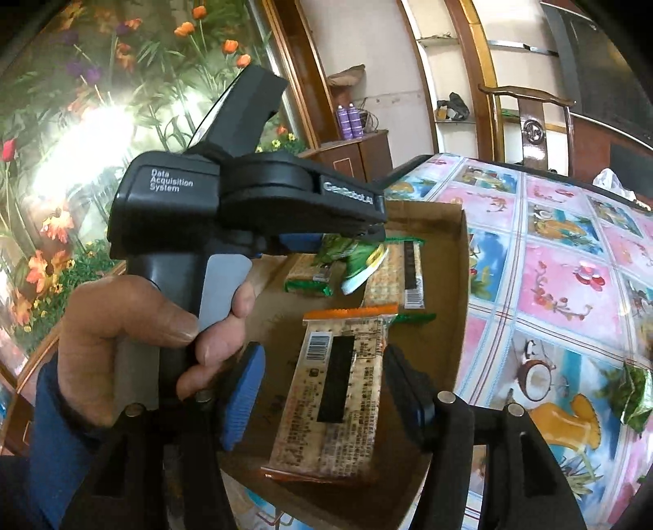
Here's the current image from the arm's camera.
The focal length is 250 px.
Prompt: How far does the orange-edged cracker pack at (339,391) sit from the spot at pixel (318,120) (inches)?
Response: 62.9 inches.

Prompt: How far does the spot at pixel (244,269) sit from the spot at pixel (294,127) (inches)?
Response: 52.4 inches.

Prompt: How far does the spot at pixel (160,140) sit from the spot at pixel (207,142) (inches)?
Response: 38.3 inches.

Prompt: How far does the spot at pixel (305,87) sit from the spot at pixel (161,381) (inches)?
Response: 65.5 inches.

